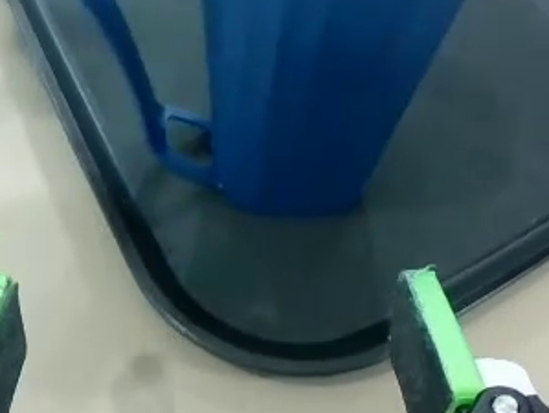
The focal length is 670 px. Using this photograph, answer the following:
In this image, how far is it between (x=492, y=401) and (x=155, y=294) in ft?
0.390

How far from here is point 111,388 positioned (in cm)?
19.6

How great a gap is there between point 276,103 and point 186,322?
6.9 cm

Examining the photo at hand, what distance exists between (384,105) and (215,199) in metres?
0.077

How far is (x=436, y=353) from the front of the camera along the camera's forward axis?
0.113 meters

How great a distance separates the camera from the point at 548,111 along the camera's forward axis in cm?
28.3

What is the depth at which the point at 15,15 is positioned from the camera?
0.840 feet

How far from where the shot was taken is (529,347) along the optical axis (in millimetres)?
221

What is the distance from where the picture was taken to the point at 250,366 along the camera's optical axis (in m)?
0.189

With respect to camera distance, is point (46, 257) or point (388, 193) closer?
point (46, 257)

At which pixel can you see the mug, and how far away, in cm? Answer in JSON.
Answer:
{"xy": [324, 32], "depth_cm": 15.1}

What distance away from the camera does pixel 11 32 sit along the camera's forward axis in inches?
10.70

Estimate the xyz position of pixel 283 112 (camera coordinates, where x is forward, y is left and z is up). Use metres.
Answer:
(0.181, -0.003, 0.025)

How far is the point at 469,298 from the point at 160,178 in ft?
0.377

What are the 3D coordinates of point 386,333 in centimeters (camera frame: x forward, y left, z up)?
(20.7, -3.6, -4.0)

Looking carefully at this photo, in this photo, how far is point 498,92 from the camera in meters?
0.284

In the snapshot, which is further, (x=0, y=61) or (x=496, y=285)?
(x=0, y=61)
